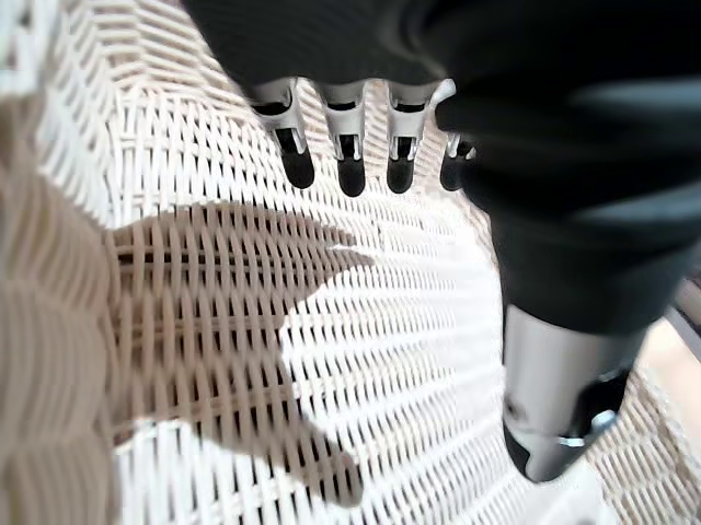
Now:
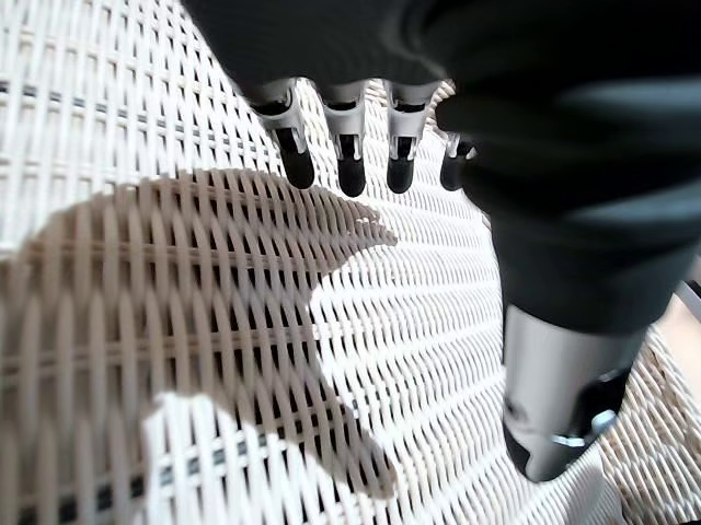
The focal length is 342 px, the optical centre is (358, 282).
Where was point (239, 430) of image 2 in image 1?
out of view
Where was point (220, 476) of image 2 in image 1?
out of view
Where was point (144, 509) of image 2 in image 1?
out of view
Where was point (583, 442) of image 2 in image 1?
on the gripper
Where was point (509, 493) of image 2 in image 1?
out of view
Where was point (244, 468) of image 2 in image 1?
out of view
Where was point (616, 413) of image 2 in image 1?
on the gripper
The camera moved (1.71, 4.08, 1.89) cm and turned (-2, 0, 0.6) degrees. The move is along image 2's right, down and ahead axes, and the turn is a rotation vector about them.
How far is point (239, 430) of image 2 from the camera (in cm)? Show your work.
Match in image 1: out of view, so can't triangulate
Depth ≈ 9.9 cm
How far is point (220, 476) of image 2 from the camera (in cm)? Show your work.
Match in image 1: out of view, so can't triangulate
Depth ≈ 9.1 cm
